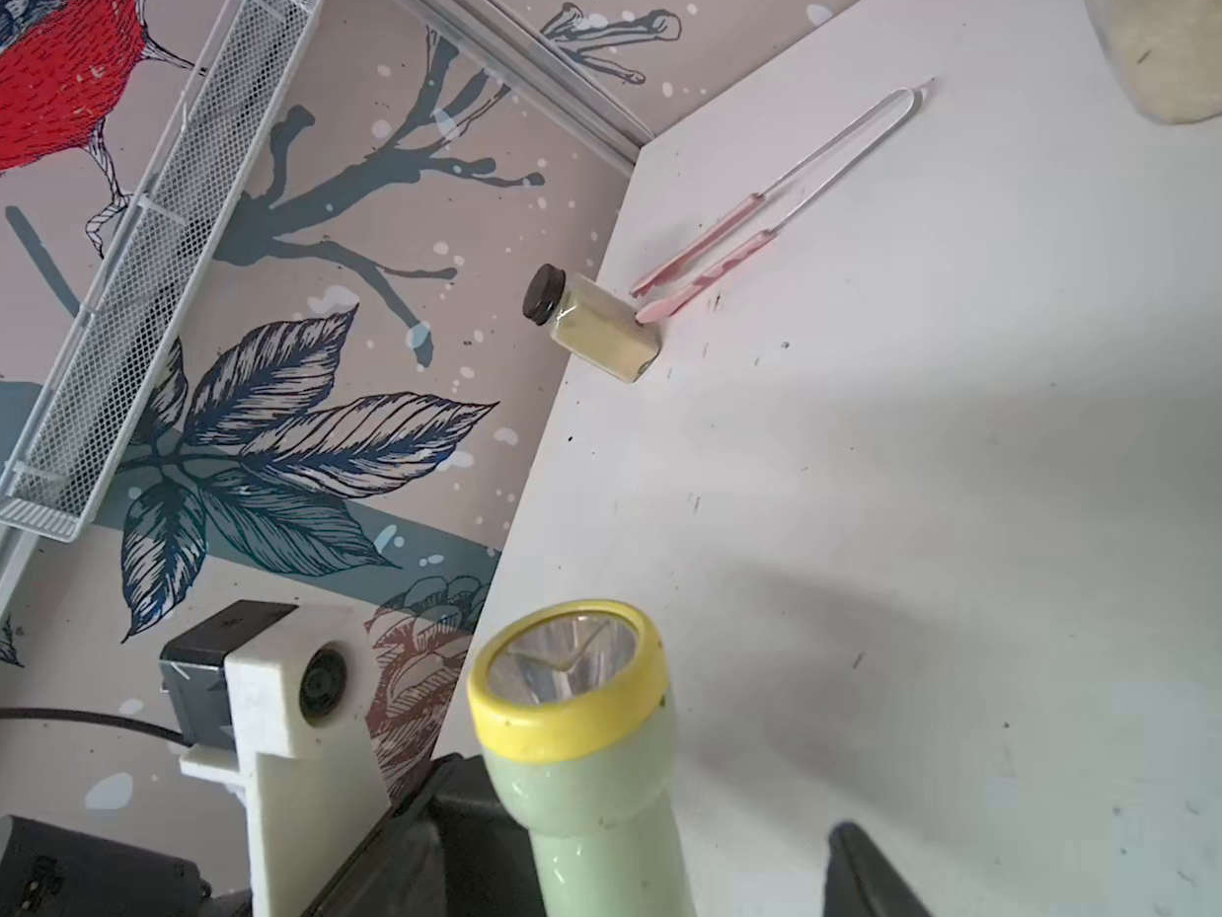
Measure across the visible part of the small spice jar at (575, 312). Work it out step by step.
Real size ~ 11.1 cm
Edges: (530, 284), (653, 360)
Size in pixels = sqrt((653 - 530)**2 + (360 - 284)**2) = 145 px
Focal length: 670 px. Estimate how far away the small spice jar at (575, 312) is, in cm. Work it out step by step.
Depth = focal length * real size / size in pixels = 670 * 11.1 / 145 = 51.3 cm
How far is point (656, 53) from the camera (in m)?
0.64
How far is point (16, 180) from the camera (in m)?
0.51
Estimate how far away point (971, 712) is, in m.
0.25
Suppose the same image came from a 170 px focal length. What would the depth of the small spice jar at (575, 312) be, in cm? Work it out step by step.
Depth = focal length * real size / size in pixels = 170 * 11.1 / 145 = 13.0 cm
